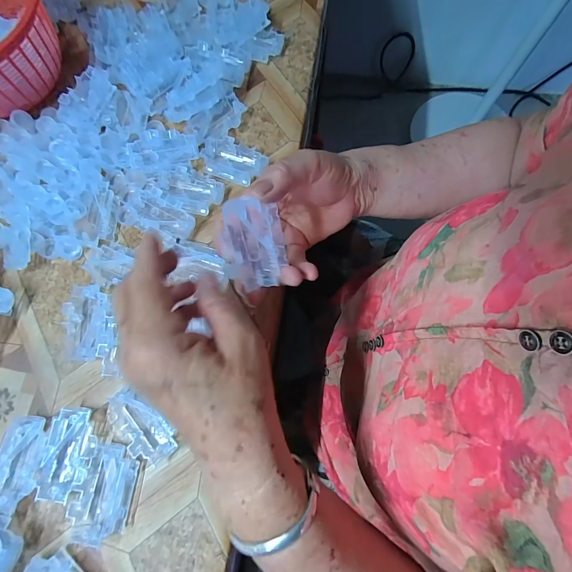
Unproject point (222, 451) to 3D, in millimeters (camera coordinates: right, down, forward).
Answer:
(-31, 82, 156)

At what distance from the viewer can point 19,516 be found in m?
0.25

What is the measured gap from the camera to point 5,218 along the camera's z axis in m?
0.32

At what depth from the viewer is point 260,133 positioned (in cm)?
35.2

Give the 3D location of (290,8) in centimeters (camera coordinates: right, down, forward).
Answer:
(0.5, -35.7, 41.2)

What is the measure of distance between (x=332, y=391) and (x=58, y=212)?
0.35 meters

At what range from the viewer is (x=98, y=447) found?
25.4cm

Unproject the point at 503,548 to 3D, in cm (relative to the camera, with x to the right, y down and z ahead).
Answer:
(10.0, 12.1, 14.7)

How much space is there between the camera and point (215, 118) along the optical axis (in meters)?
0.36

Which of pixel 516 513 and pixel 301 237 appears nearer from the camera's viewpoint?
pixel 516 513

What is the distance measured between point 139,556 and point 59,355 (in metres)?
0.18

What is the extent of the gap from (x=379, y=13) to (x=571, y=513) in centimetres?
143.8

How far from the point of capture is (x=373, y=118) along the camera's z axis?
1.28 m

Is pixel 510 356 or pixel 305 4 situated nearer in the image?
pixel 510 356

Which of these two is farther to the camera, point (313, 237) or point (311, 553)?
point (313, 237)

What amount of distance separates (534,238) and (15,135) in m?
0.49

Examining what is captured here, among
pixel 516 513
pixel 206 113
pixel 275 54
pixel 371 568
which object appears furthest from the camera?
pixel 275 54

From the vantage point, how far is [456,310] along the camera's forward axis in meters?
0.22

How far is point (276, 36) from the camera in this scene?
38.0cm

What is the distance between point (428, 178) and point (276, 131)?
0.17m

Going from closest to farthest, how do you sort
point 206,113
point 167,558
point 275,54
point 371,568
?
point 371,568 → point 167,558 → point 206,113 → point 275,54

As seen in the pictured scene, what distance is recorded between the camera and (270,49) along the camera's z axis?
0.38 metres

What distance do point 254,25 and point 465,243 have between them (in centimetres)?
35.4
